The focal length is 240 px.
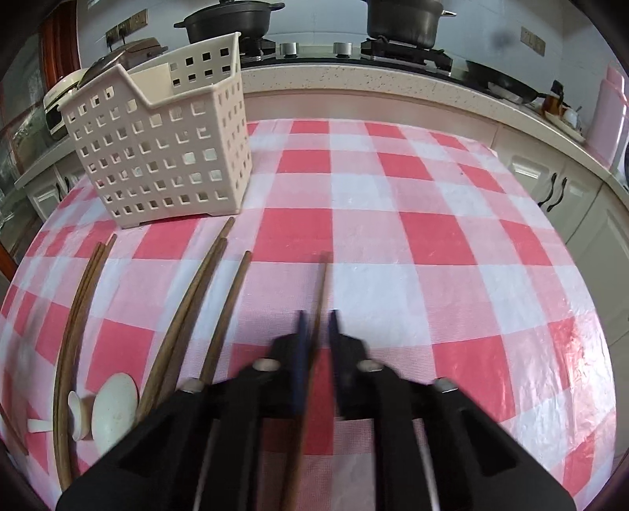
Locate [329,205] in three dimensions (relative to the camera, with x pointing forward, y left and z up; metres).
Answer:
(0.201, -0.011, 0.046)

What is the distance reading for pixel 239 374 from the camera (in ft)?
0.24

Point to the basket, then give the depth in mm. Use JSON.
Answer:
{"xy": [165, 157], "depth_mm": 143}

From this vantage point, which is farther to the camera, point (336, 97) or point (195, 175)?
point (336, 97)

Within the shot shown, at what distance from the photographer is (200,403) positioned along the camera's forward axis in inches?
2.26

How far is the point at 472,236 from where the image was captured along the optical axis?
17.9 cm

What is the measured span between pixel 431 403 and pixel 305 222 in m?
0.15

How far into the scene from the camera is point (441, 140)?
0.32 m

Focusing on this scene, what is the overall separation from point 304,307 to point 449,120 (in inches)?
16.21

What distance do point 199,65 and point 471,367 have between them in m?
0.31

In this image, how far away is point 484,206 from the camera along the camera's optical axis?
0.21 meters

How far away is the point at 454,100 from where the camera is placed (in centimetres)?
29.1

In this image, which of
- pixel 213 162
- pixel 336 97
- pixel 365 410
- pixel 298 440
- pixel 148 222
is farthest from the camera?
pixel 336 97

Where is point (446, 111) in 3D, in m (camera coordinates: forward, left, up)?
(0.317, -0.224, 0.255)

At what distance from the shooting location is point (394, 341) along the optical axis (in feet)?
0.41

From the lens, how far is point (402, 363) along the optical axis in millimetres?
117

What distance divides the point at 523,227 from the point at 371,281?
19.8cm

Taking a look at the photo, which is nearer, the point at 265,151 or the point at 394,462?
the point at 394,462
